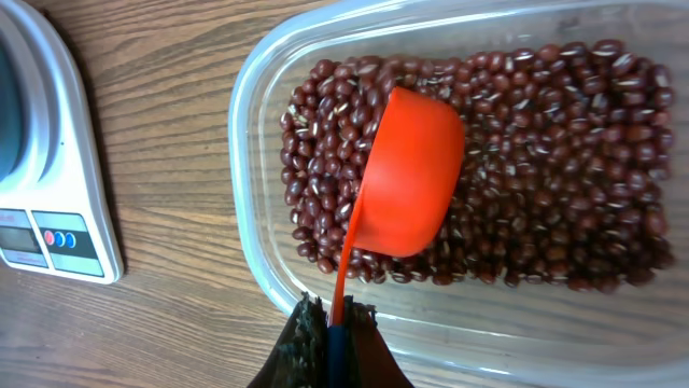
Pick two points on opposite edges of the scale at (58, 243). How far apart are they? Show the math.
True size ≈ 19.1 cm
Opposite edges: (61, 41), (61, 276)
Size in the image = 276 - 41 = 235 px
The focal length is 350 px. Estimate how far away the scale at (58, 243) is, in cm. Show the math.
Depth = focal length · true size / size in the image = 350 · 19.1 / 235 = 28.4 cm
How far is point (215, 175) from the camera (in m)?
0.230
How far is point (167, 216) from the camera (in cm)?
25.5
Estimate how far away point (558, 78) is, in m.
0.125
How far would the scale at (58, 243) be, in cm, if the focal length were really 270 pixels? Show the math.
Depth = focal length · true size / size in the image = 270 · 19.1 / 235 = 21.9 cm
